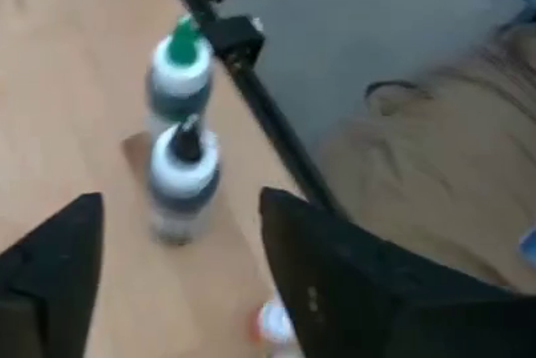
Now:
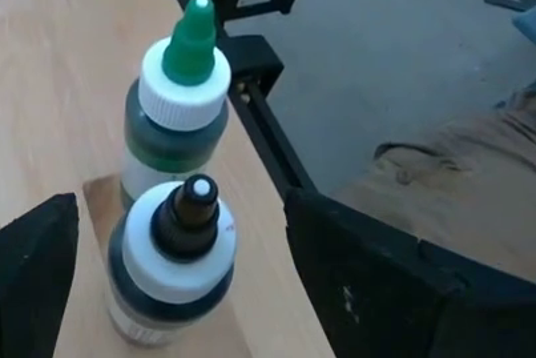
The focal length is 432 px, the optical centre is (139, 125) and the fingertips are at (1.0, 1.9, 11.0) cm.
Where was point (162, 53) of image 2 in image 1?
[165, 52]
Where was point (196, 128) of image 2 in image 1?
[190, 94]
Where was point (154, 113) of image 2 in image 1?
[164, 88]
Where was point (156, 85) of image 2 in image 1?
[163, 72]
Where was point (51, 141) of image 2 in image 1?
[93, 115]
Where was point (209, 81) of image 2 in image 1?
[196, 64]
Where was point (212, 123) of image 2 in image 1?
[201, 90]
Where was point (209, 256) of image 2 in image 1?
[203, 162]
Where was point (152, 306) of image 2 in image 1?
[174, 201]
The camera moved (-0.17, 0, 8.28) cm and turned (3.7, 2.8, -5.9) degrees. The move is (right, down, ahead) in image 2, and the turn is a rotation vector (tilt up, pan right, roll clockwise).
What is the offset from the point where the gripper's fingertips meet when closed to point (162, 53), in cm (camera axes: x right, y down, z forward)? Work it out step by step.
Match in image 1: (165, 52)
Lens distortion: small
Corrected for the turn = (165, 52) rotated by (-3.7, -2.8, 5.9) degrees = (150, 82)
Disparity in y = 82 - 53 = 29 px
Pixels from centre = 82 - 125 = -43 px
Depth = (focal length · move down - pixels from centre · move ahead) / disparity = (432 · 0 - (-43) · 8.28) / 29 = (0 - (-356.04)) / 29 = 356.04 / 29 = 12.3 cm
Right of the camera = (x - centre x) · depth / focal length = (162 - 139) · 12.3 / 432 = 0.7 cm
Down from the camera = (y - centre y) · depth / focal length = (53 - 125) · 12.3 / 432 = -2.1 cm
From the fingertips = (right, down, depth) - fingertips = (0.7, -2.1, 12.3) - (1.0, 1.9, 11.0) = (-0.3, -4.0, 1.3) cm
Would closing now pinch that exact spot? no
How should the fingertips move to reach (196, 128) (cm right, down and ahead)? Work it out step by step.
Match in image 1: (190, 94)
Lens distortion: small
Corrected for the turn = (190, 94) rotated by (-3.7, -2.8, 5.9) degrees = (170, 126)
Disparity in x = 170 - 196 = -26 px
Pixels from centre = 170 - 139 = 31 px
Depth = (focal length · move right - pixels from centre · move ahead) / disparity = (432 · (-0.17) - 31 · 8.28) / (-26) = (-73.44 - 256.68) / (-26) = -330.12 / (-26) = 12.7 cm
Right of the camera = (x - centre x) · depth / focal length = (196 - 139) · 12.7 / 432 = 1.7 cm
Down from the camera = (y - centre y) · depth / focal length = (128 - 125) · 12.7 / 432 = 0.1 cm
From the fingertips = (right, down, depth) - fingertips = (1.7, 0.1, 12.7) - (1.0, 1.9, 11.0) = (0.7, -1.8, 1.7) cm
Would closing now pinch that exact spot? no
